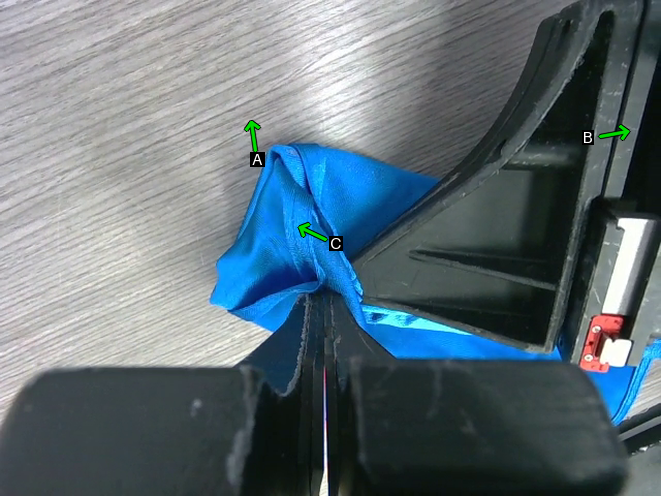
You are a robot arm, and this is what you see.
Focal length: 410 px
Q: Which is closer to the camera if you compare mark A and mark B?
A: Mark B
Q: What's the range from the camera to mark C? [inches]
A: 5.9 inches
